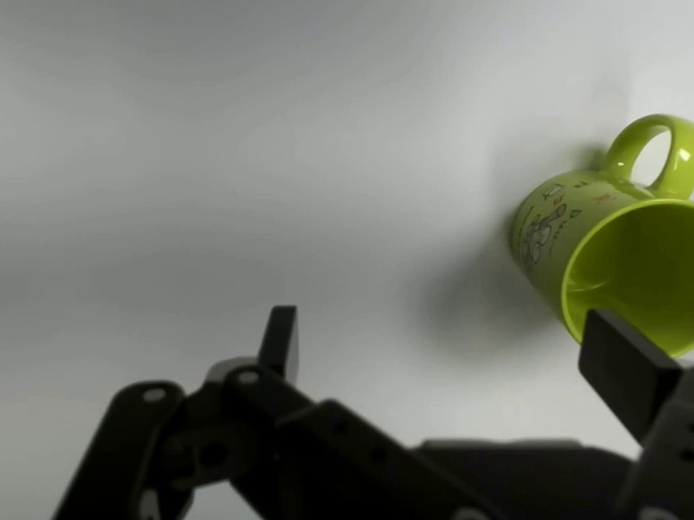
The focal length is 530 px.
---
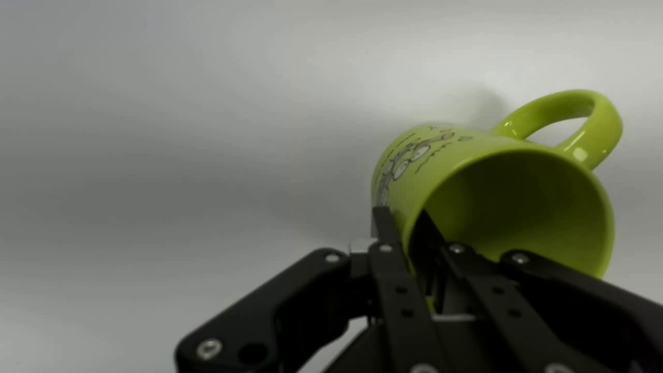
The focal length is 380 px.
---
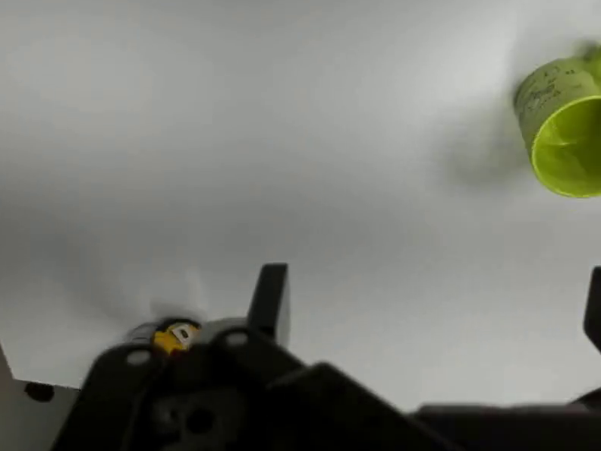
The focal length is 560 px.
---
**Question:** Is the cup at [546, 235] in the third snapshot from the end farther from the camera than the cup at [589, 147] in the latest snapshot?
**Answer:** no

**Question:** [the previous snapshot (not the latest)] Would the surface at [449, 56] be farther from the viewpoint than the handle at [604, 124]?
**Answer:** yes

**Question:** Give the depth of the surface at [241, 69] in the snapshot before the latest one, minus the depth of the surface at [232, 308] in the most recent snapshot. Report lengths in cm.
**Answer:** -48.6 cm

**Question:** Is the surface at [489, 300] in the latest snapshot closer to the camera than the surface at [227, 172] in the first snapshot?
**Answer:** no

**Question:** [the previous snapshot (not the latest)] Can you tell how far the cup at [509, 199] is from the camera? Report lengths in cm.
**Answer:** 20.1 cm

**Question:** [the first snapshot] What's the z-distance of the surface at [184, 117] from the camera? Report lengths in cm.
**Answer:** 32.6 cm

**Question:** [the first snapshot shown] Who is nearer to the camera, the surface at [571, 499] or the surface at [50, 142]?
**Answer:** the surface at [571, 499]

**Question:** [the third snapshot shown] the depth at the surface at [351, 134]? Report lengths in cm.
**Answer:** 53.6 cm

